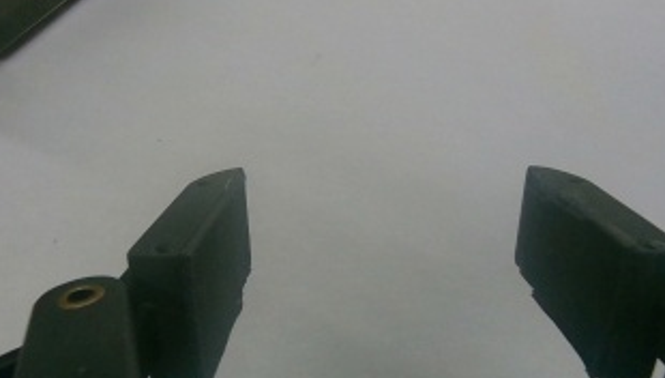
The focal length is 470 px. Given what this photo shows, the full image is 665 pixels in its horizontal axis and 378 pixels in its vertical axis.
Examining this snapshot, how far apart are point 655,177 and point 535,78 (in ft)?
0.238

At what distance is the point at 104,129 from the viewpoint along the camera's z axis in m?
0.189

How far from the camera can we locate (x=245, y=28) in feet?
0.767

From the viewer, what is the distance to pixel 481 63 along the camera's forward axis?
9.26 inches

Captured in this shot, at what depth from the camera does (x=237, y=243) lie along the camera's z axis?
0.095 m

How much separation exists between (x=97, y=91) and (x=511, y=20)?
0.703ft

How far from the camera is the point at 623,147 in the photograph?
21.0cm

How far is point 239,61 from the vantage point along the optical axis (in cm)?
22.0

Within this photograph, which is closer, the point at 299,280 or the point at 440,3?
the point at 299,280

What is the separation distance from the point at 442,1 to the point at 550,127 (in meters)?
0.101

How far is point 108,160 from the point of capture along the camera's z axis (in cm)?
18.0

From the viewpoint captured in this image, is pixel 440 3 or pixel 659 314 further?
pixel 440 3

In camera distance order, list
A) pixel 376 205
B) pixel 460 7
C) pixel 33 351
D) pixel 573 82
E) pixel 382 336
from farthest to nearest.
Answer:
pixel 460 7, pixel 573 82, pixel 376 205, pixel 382 336, pixel 33 351

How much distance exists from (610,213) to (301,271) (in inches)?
4.14

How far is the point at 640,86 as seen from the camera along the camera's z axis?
0.777 ft

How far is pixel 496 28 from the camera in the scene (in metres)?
0.254

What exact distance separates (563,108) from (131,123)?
7.68 inches

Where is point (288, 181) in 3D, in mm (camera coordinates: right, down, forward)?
(-17, -3, 183)

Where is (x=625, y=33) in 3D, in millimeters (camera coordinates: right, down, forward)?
(169, -89, 263)

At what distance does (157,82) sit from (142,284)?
15.5 centimetres

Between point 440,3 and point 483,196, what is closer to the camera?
point 483,196

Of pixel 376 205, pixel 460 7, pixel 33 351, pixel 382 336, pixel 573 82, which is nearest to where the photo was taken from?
pixel 33 351

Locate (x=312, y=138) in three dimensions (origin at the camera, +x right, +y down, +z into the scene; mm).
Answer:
(-8, -21, 197)
